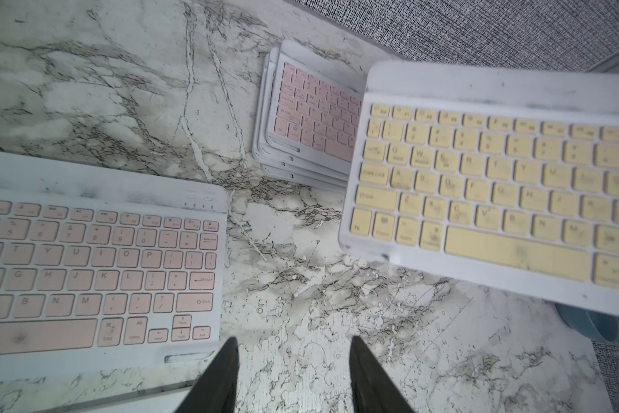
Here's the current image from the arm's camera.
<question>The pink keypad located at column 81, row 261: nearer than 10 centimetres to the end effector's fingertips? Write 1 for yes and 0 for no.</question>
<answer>0</answer>
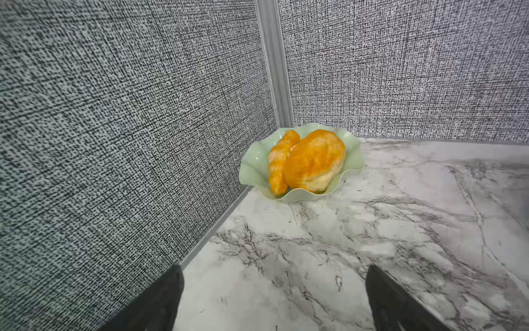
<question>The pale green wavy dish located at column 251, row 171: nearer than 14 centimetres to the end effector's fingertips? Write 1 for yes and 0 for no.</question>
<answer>0</answer>
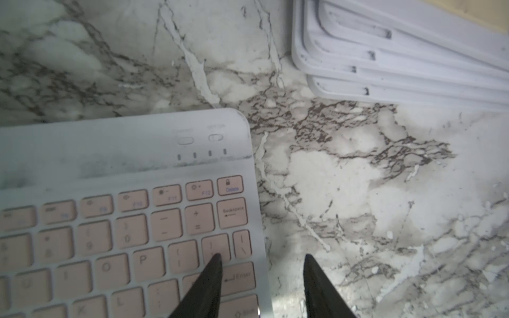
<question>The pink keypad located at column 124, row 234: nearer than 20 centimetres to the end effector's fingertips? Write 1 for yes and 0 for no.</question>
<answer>1</answer>
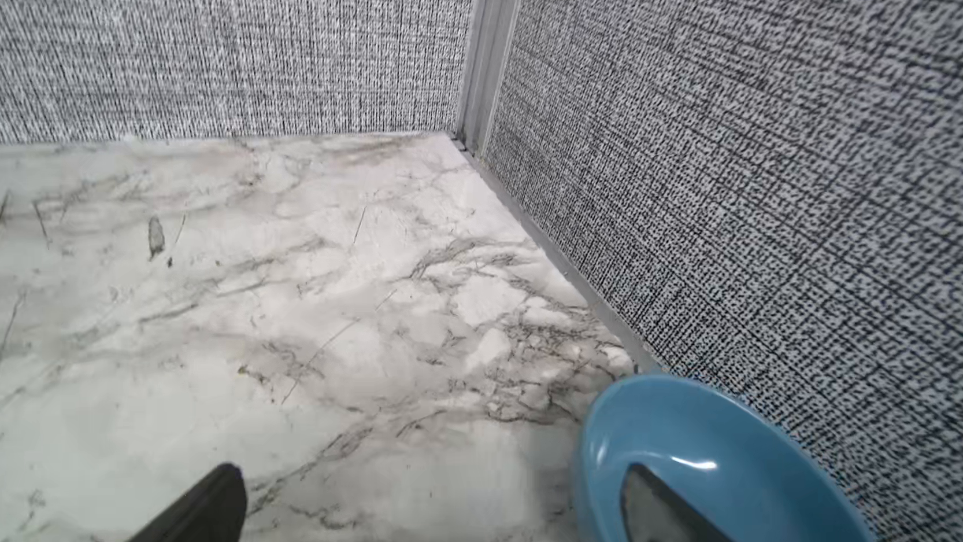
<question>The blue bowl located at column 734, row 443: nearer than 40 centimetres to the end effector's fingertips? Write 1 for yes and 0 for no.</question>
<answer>1</answer>
